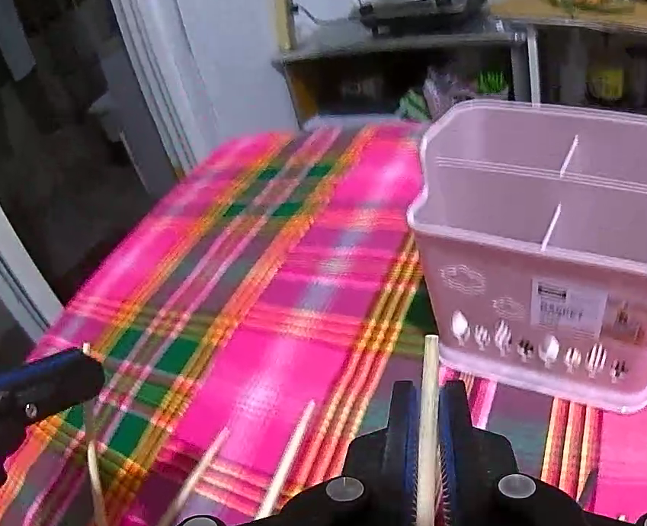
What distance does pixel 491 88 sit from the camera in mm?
1076

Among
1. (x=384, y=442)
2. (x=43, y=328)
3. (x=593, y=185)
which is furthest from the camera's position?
(x=43, y=328)

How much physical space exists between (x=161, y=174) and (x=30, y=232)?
150.1 centimetres

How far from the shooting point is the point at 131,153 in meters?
2.192

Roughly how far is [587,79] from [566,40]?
141 mm

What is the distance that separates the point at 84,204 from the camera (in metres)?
2.734

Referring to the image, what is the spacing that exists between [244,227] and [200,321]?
0.135m

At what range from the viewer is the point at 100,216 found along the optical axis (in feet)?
8.189

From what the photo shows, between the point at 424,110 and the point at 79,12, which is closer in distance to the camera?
the point at 424,110

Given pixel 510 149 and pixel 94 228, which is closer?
pixel 510 149

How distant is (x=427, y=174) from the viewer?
0.248m

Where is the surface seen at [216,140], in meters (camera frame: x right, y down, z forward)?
(-0.306, -0.336, 1.258)

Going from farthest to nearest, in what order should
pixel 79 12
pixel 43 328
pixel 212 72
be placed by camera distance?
pixel 79 12
pixel 212 72
pixel 43 328

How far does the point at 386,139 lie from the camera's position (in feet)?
1.889

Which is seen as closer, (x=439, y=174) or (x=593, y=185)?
(x=593, y=185)

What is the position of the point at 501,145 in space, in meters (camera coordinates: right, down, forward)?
(0.107, -0.073, 0.267)

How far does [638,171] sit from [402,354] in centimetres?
19.3

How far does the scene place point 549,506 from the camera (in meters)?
0.065

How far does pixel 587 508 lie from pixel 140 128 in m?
1.985

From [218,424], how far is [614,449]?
25.5 centimetres

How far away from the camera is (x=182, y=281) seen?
1.515 feet

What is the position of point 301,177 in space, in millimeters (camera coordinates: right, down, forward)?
(-28, -102, 557)

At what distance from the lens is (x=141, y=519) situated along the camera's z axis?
0.870ft
